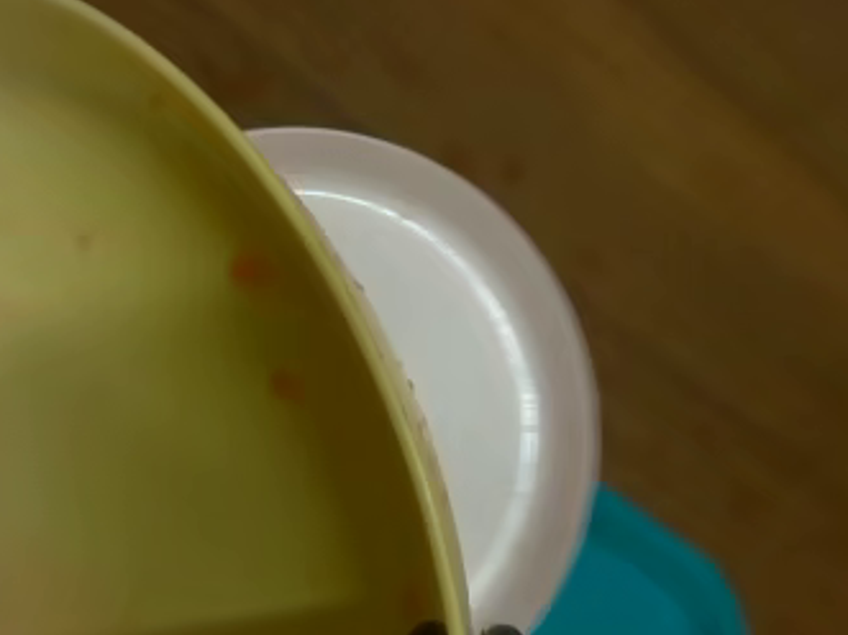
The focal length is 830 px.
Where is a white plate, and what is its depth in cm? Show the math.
Location: (444, 262)
Opposite edges: (371, 138), (568, 563)
Size in the image = √((568 − 371)² + (563 − 138)²) = 468 px
Actual size ≈ 15.4 cm
Depth = focal length × actual size / size in the image = 830 × 15.4 / 468 = 27.3 cm
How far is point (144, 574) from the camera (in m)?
0.11
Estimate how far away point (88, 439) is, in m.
0.11
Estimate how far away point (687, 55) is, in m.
0.41
